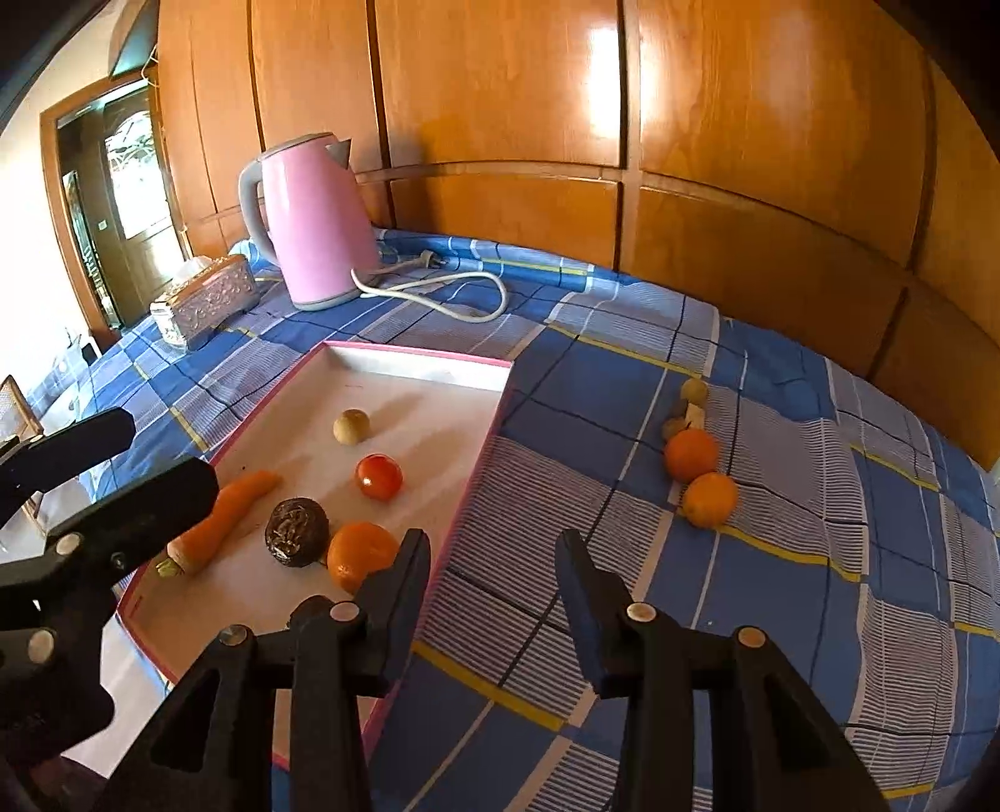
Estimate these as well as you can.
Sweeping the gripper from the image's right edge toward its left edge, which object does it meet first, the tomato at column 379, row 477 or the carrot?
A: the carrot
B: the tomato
B
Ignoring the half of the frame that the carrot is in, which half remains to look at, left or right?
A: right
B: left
A
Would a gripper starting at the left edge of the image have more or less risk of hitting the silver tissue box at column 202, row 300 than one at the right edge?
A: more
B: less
A
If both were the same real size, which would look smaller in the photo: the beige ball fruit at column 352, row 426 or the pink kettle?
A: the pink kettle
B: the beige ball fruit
A
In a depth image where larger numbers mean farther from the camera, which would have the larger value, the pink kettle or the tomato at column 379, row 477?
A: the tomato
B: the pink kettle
B
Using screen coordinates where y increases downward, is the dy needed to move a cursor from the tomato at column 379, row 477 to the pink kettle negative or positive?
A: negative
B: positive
A
